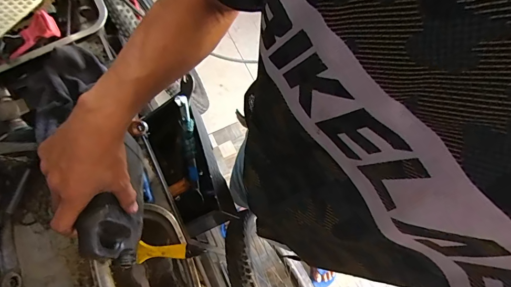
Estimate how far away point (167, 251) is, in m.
0.516
